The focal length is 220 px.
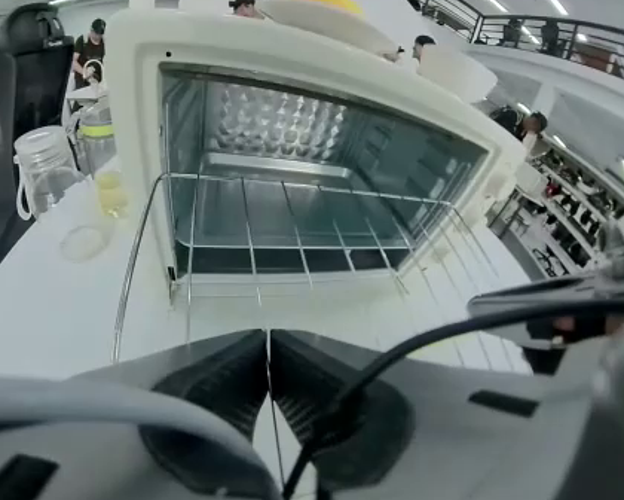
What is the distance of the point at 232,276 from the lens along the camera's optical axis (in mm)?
258

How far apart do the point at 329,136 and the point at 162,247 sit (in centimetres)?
36.2

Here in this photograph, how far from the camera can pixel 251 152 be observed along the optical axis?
14.90 inches

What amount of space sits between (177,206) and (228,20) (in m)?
0.171

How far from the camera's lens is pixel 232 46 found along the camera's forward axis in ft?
0.268

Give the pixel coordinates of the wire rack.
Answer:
[291, 229]

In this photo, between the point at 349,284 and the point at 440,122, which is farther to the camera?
the point at 349,284

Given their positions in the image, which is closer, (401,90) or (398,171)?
(401,90)

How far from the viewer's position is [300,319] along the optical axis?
26.7 centimetres

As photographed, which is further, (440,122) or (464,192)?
(464,192)

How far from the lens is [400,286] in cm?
37.9

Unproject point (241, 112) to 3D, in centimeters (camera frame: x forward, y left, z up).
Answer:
(31.7, 11.1, 23.0)

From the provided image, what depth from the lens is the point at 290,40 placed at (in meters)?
0.089

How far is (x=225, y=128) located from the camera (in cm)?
32.8

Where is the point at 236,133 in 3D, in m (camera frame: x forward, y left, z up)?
(0.342, 0.126, 0.205)

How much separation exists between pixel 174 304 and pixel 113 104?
202mm

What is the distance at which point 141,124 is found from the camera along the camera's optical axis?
0.308 ft

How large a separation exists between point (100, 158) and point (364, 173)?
43.7 centimetres
